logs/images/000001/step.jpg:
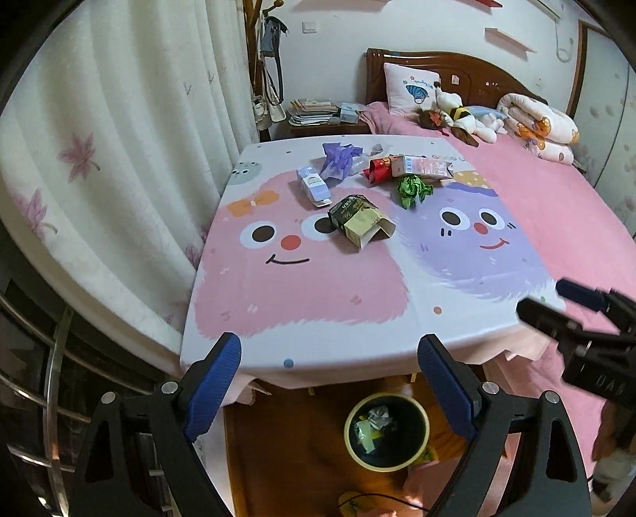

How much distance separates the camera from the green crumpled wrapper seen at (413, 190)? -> 0.43 meters
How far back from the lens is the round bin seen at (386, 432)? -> 0.69 meters
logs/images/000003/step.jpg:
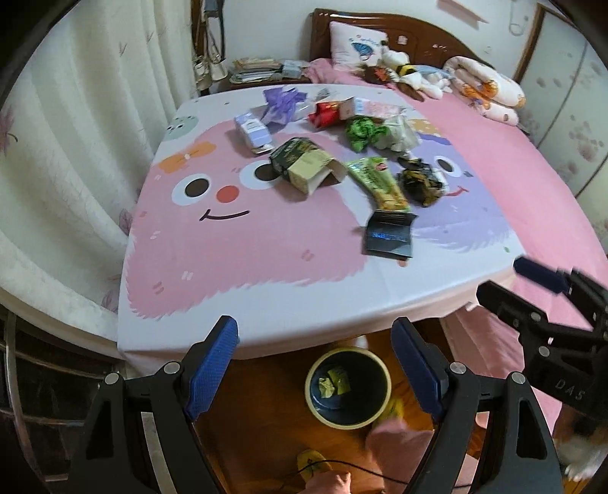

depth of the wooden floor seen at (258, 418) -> 0.66 meters
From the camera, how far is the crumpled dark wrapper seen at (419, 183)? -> 0.29 meters
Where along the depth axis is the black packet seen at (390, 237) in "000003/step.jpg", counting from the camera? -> 0.27 meters
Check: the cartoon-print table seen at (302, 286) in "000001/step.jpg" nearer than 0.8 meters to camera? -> yes
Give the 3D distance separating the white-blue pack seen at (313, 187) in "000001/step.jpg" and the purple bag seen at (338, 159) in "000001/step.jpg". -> 0.09 meters
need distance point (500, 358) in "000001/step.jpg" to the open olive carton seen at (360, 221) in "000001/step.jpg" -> 0.51 meters
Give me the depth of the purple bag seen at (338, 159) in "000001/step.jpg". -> 0.47 meters
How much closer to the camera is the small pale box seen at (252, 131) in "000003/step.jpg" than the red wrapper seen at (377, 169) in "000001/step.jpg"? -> 0.14 meters
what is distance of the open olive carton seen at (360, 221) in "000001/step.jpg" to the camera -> 0.37 meters
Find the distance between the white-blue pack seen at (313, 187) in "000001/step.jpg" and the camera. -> 0.44 meters
